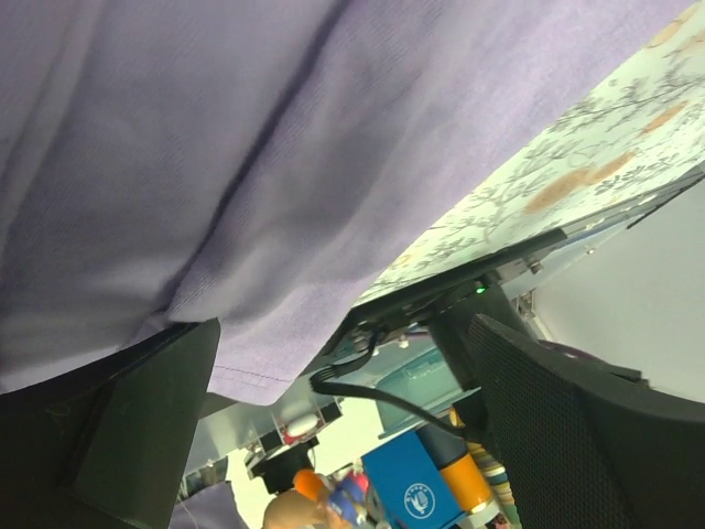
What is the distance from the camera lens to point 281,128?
0.285 feet

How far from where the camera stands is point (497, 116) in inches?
4.85

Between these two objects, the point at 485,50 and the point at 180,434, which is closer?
the point at 485,50

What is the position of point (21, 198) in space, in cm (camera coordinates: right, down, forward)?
(-5.5, -1.2, 7.2)

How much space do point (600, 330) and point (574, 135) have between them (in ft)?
1.553

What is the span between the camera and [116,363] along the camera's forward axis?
0.308 ft

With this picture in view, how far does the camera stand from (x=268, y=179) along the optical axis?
0.099m

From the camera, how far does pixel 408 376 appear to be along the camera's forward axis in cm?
72.4

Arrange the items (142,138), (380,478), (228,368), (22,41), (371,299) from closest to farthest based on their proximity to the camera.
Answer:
(22,41) < (142,138) < (228,368) < (371,299) < (380,478)

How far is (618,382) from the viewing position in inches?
3.33

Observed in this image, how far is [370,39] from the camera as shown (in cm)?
7.7

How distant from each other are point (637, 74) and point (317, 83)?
0.128m

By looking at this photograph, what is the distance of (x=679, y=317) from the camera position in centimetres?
46.8

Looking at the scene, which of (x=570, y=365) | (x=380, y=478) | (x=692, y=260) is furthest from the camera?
(x=380, y=478)

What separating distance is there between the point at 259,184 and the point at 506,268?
0.818 ft

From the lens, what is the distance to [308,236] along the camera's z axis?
0.428 feet

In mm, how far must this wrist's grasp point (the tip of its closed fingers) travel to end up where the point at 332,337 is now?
120

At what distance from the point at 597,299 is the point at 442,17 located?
1.832ft

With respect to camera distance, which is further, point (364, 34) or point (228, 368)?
point (228, 368)

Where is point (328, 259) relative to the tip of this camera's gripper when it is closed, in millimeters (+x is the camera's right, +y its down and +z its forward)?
(-4, -21, 3)

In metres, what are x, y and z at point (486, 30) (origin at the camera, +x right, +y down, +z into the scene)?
(0.030, -0.050, 0.089)

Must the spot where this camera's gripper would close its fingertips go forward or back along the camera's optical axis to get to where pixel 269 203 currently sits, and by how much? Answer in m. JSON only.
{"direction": "back", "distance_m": 0.042}

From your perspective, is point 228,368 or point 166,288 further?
point 228,368

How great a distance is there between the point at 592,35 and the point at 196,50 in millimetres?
102

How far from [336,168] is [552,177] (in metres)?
0.137

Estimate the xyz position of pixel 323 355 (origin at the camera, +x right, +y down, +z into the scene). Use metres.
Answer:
(-0.013, 0.056, 0.282)

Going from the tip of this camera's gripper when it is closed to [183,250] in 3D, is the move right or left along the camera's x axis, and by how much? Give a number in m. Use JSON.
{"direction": "left", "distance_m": 0.039}
